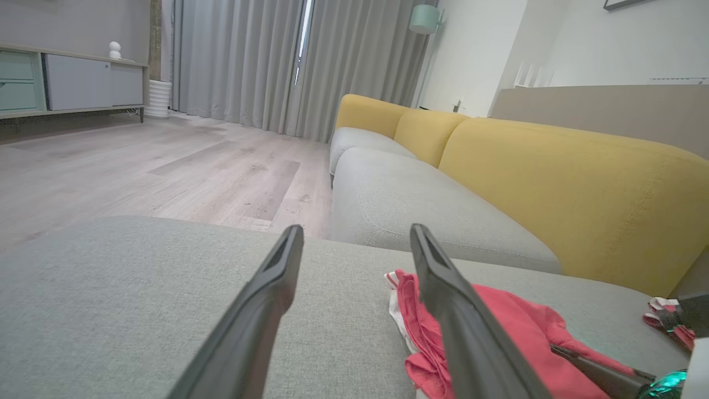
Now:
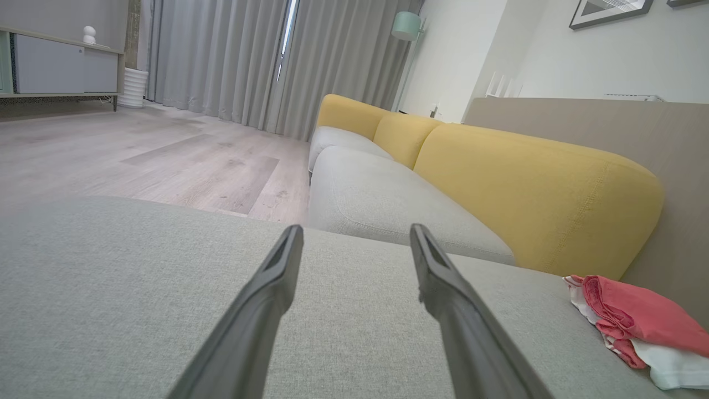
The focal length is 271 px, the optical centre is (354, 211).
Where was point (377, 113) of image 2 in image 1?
[397, 110]
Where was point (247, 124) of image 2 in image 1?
[267, 129]
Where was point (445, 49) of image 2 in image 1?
[467, 40]
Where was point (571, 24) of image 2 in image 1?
[606, 5]
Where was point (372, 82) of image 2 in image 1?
[390, 79]
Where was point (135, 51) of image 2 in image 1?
[158, 63]
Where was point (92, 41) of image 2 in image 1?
[117, 56]
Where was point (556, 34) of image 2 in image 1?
[588, 17]
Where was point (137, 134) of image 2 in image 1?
[163, 144]
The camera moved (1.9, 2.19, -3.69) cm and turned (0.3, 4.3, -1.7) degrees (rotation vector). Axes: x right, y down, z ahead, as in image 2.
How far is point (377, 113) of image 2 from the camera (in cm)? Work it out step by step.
In image 1: (397, 110)
Lens distortion: small
With the camera's turn undone = (397, 110) rotated by (-0.3, -4.3, 1.7) degrees = (379, 114)
Disparity in x = 379 - 377 = 2 px, too small to triangulate
Estimated depth ≈ 270.7 cm
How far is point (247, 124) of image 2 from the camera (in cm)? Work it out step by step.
In image 1: (267, 129)
Lens distortion: small
With the camera's turn undone = (267, 129) rotated by (-0.3, -4.3, 1.7) degrees = (247, 125)
Disparity in y = 125 - 124 = 1 px, too small to triangulate
Estimated depth ≈ 340.6 cm
